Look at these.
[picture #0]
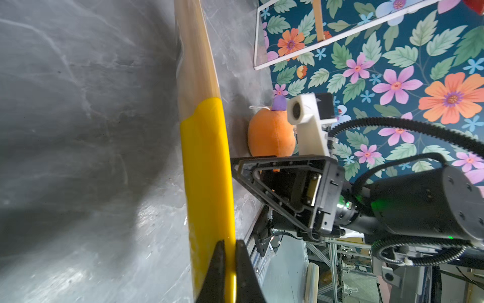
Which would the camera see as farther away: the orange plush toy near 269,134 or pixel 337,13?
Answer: pixel 337,13
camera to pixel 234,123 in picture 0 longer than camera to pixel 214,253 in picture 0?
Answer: yes
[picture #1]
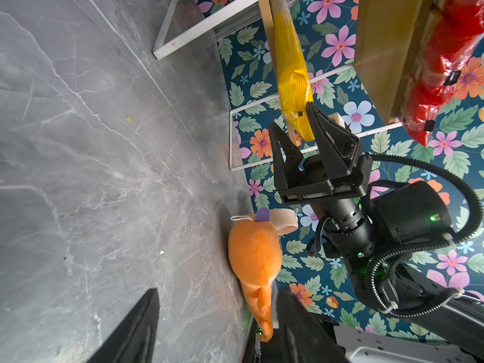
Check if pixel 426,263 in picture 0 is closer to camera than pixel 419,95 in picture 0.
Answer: yes
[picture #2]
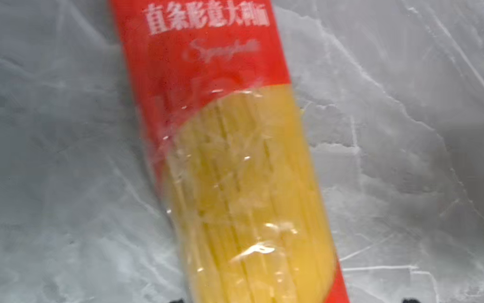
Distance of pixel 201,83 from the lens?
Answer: 152 mm
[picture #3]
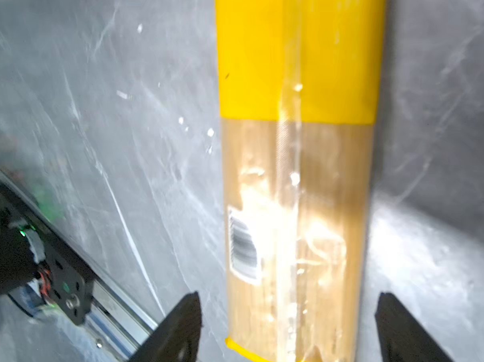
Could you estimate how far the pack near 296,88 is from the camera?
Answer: 120 mm
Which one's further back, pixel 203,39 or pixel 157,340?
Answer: pixel 203,39
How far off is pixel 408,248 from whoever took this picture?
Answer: 129 mm
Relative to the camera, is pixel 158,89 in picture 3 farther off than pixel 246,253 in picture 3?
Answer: yes
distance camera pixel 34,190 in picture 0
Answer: 108 mm
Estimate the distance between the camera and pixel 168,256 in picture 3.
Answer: 243 mm
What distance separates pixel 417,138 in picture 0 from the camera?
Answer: 497 mm
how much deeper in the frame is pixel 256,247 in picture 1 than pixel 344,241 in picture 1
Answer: 53 mm
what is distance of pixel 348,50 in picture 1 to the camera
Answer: 607 mm
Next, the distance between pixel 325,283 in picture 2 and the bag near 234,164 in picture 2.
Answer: 78 mm
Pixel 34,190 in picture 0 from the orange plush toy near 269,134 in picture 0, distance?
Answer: 285 mm
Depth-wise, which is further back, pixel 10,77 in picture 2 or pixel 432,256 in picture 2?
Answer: pixel 432,256 in picture 2
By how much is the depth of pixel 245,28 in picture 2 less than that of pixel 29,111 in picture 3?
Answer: 157 mm
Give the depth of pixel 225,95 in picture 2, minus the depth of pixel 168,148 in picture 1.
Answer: -113 mm
